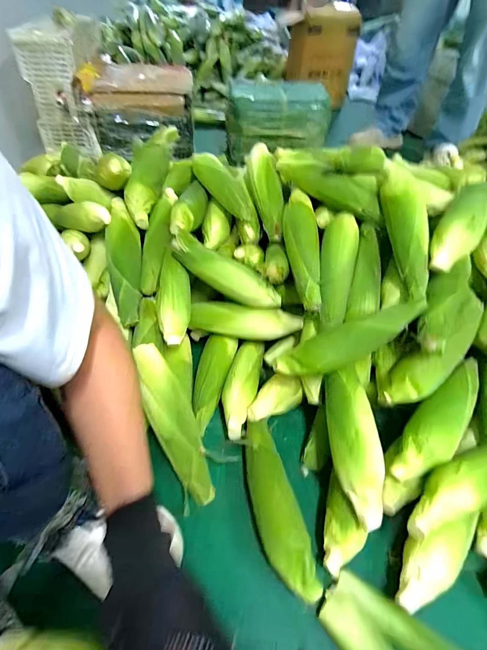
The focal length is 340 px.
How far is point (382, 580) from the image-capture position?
0.492 metres

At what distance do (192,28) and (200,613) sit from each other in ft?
8.388

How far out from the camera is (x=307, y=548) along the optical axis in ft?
1.551

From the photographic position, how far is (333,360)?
542 mm

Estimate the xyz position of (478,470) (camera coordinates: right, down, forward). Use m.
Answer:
(0.331, 0.202, 0.489)

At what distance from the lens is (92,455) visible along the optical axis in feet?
0.993

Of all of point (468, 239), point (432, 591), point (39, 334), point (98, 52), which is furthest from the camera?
point (98, 52)

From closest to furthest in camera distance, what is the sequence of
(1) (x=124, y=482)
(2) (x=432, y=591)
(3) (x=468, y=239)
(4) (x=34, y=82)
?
(1) (x=124, y=482) < (2) (x=432, y=591) < (3) (x=468, y=239) < (4) (x=34, y=82)

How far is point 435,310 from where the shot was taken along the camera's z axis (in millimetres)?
529

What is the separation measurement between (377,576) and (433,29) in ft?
5.984

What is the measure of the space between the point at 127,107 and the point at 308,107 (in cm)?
69.2

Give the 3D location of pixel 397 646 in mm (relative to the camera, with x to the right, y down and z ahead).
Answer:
(192, 397, 439)

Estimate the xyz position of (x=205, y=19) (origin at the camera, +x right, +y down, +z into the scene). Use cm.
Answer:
(-22.5, -178.1, 187.8)

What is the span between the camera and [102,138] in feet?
3.736

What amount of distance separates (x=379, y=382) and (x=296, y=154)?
47.8 centimetres

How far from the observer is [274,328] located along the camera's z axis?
0.632m

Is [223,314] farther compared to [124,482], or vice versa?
[223,314]

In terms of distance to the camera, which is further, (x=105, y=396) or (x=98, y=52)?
(x=98, y=52)

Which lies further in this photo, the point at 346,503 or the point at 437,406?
the point at 437,406

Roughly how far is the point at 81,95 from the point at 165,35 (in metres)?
1.333

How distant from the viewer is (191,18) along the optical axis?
1.893 m

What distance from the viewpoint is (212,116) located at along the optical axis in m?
1.683

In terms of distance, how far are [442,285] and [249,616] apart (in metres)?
0.544
